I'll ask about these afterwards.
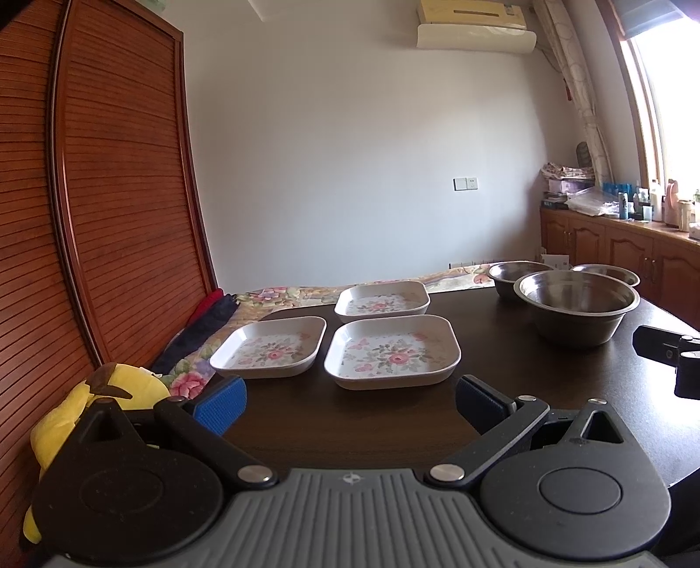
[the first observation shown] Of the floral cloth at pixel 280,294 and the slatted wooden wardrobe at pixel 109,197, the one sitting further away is the floral cloth.
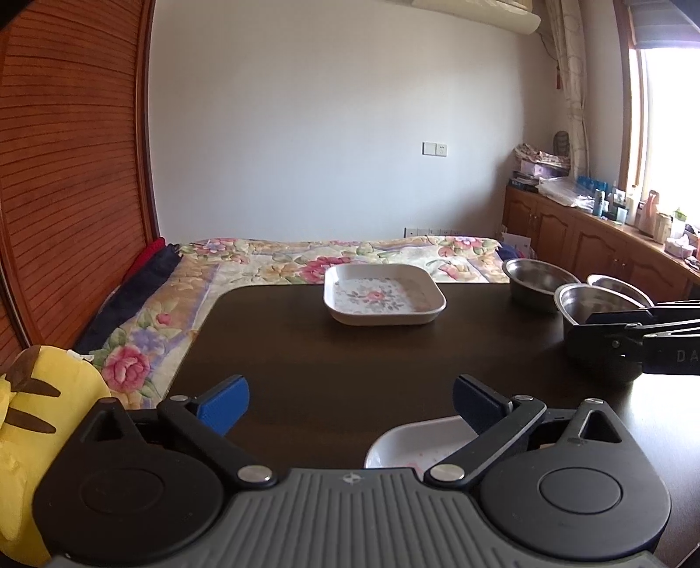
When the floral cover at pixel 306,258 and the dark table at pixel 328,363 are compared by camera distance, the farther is the floral cover.
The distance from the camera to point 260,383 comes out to 28cm.
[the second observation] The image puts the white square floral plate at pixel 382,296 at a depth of 42cm.
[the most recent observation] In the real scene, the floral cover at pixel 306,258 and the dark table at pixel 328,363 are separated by 96cm, point to point.
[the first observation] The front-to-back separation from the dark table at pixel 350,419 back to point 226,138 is 169cm.
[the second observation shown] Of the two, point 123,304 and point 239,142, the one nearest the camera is point 123,304.
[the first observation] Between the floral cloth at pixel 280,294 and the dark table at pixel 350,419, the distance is 122cm.
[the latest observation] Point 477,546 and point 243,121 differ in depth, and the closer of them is point 477,546.
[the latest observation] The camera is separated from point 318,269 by 114cm.
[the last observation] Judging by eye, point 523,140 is 187cm from the camera.
